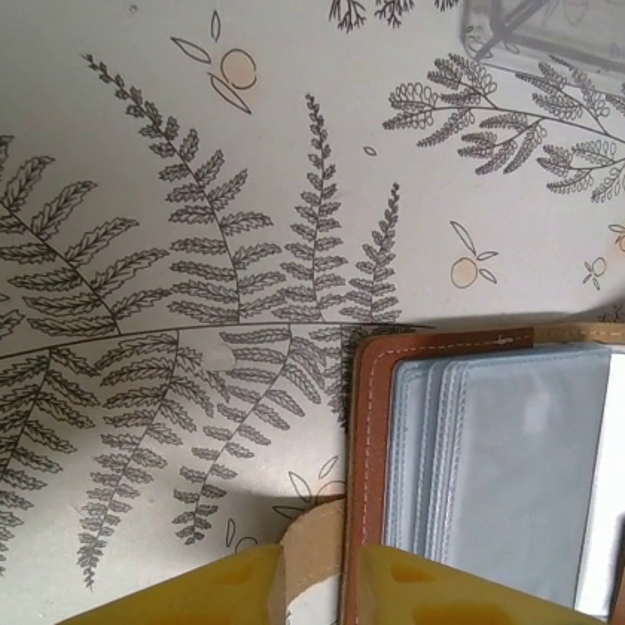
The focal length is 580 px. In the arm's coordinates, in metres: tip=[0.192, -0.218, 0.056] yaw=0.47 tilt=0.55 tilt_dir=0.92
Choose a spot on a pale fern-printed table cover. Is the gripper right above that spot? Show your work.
Pale fern-printed table cover: pixel (125, 223)
Going straight down, the gripper lands at: (228, 473)
Gap right in the image ≈ -0.018 m
Gap up in the image ≈ 0.055 m
Image right, in the arm's axes = (cos(yaw), sin(yaw)) = (cos(0.47), sin(0.47)) = (0.892, 0.453)
Image up, in the arm's axes = (-sin(yaw), cos(yaw)) = (-0.453, 0.892)
Move = gap right · image right + gap up · image up = -0.018 · (0.892, 0.453) + 0.055 · (-0.453, 0.892) = (-0.041, 0.041) m
Goal = tip + move = (0.192, -0.218) + (-0.041, 0.041) = (0.151, -0.177) m
Length of the move = √((-0.041)² + 0.041²) = 0.058 m
Lined up (within 0.02 m)? 0.058 ≥ 0.02, so no
